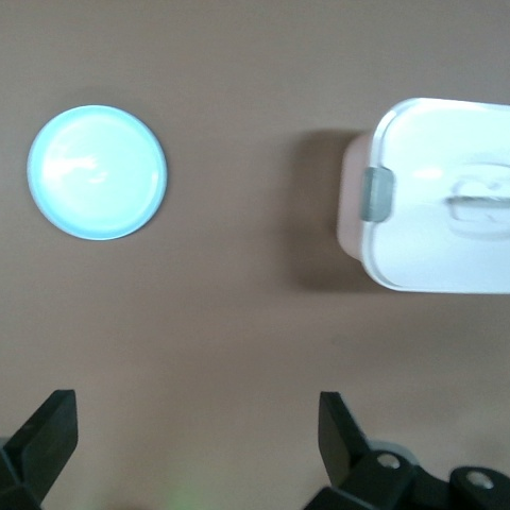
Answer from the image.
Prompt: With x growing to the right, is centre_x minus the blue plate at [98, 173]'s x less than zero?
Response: no

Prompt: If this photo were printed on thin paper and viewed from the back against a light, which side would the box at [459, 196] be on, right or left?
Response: left

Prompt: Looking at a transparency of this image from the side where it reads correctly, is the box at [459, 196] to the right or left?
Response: right

